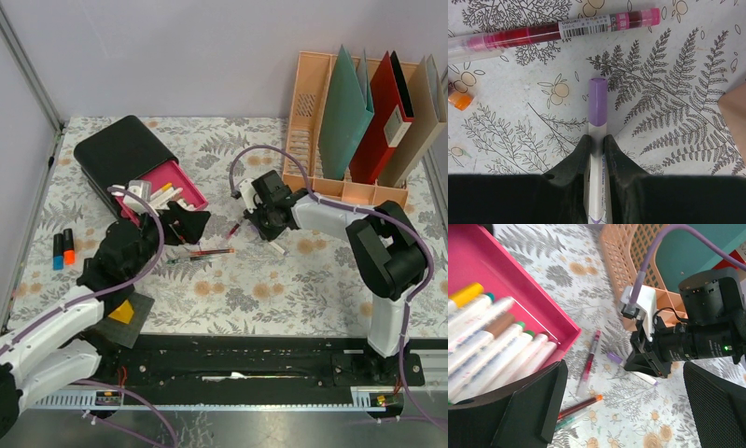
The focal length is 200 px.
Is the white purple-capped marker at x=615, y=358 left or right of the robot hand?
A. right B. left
B.
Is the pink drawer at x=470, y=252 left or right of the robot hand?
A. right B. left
B.
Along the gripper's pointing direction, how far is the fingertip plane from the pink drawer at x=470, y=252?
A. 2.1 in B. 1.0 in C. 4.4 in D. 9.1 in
C.
